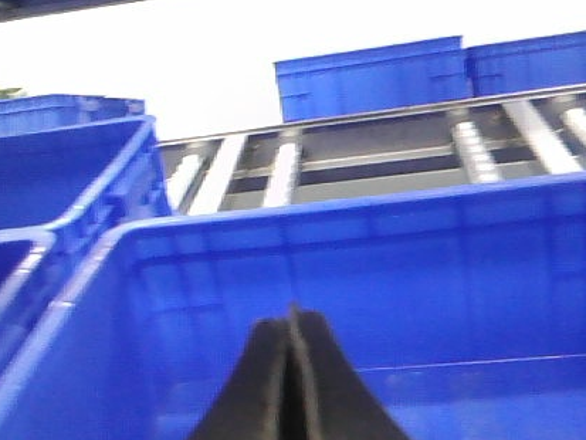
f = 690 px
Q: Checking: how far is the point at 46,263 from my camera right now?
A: Somewhere near 552 millimeters.
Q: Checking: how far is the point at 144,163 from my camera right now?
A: Somewhere near 786 millimeters.
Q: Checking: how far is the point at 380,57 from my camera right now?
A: Somewhere near 1468 millimeters.
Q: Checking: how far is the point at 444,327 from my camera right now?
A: Somewhere near 575 millimeters.
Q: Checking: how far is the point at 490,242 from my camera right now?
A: Somewhere near 538 millimeters.
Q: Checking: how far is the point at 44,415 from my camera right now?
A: Somewhere near 423 millimeters.
